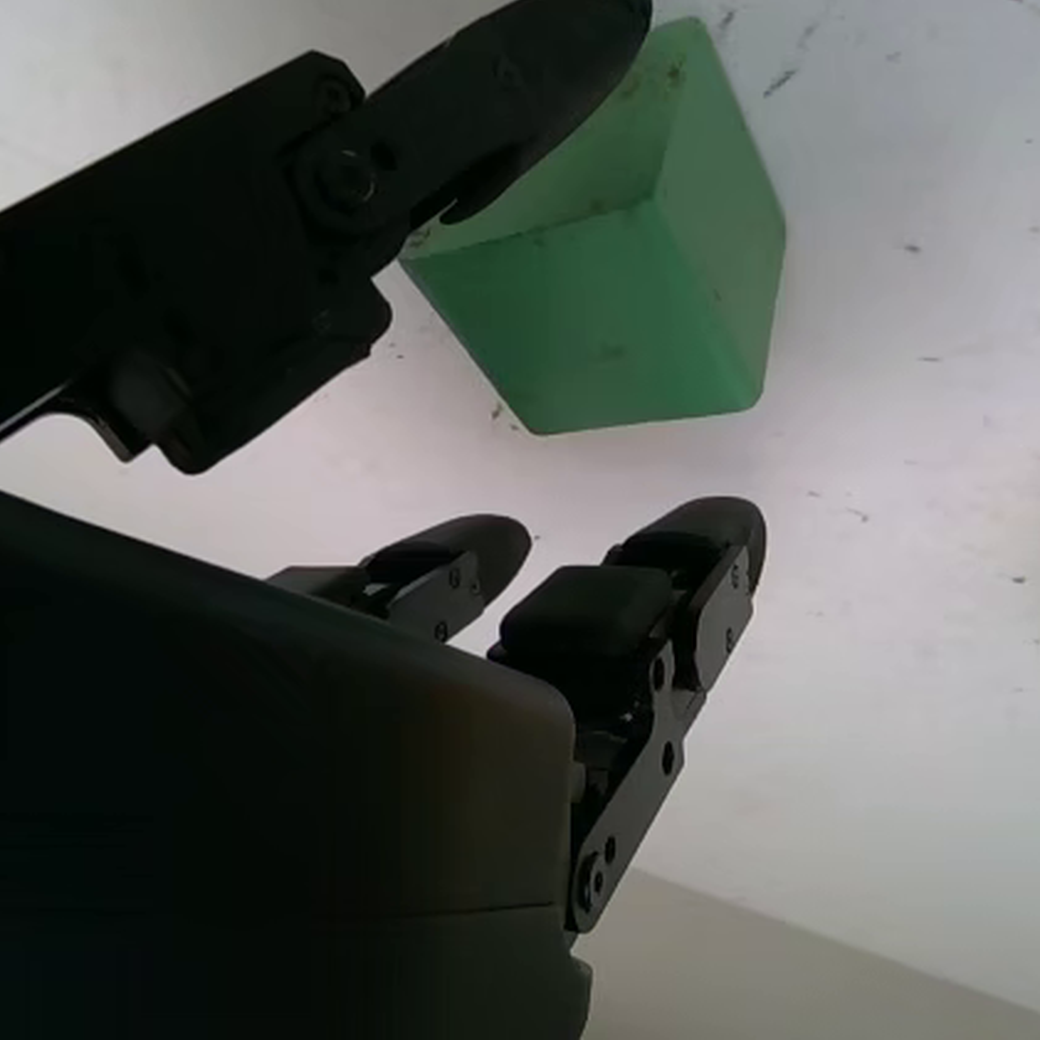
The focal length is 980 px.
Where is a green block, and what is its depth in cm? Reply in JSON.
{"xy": [608, 292], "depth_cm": 15.4}
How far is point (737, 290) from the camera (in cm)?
16.3
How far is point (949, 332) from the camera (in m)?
0.203
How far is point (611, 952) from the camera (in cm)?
67.7
